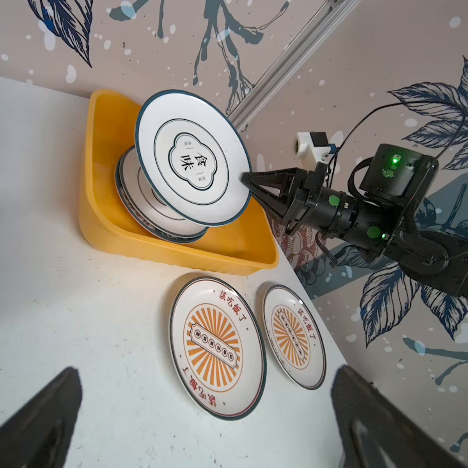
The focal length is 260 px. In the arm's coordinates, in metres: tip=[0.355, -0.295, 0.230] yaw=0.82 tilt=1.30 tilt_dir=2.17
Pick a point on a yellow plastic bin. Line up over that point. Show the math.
Yellow plastic bin: at (236, 249)
Spot straight below the gripper: (39, 447)
Gap right in the picture ≈ 0.250 m
Gap up in the picture ≈ 0.311 m
Picture right, in the arm's axes = (cos(yaw), sin(yaw)) = (cos(0.82), sin(0.82)) = (0.682, 0.731)
Picture up, in the arm's axes = (-sin(yaw), cos(yaw)) = (-0.731, 0.682)
Move = gap right × picture right + gap up × picture up = 0.250 × (0.682, 0.731) + 0.311 × (-0.731, 0.682) = (-0.057, 0.395) m
New position = tip + move = (0.355, -0.295) + (-0.057, 0.395) = (0.298, 0.100) m
Distance to move = √((-0.057)² + 0.395²) = 0.399 m
Lined up already (within 0.02 m)? 0.399 ≥ 0.02, so no
